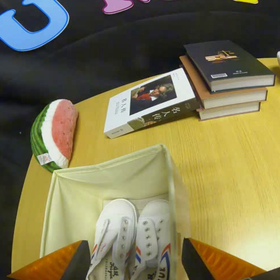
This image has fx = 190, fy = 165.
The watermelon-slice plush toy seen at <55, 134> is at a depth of 52.9 centimeters.
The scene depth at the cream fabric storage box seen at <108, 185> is 33.0 centimeters.
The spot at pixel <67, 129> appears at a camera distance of 55.8 centimeters.
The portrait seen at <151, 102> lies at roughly 47.8 centimeters from the camera.
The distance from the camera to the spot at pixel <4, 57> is 58.7 centimeters.
